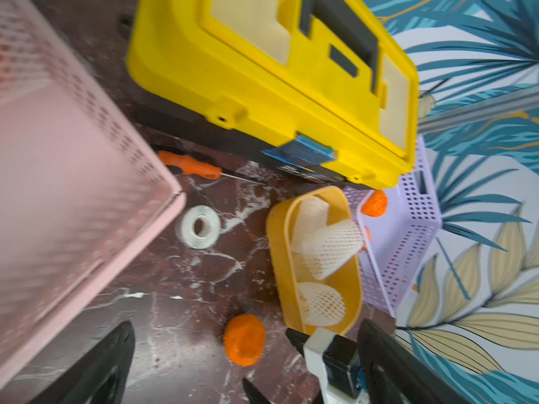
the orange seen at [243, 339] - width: 6 centimeters.
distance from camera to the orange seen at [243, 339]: 32 centimeters.
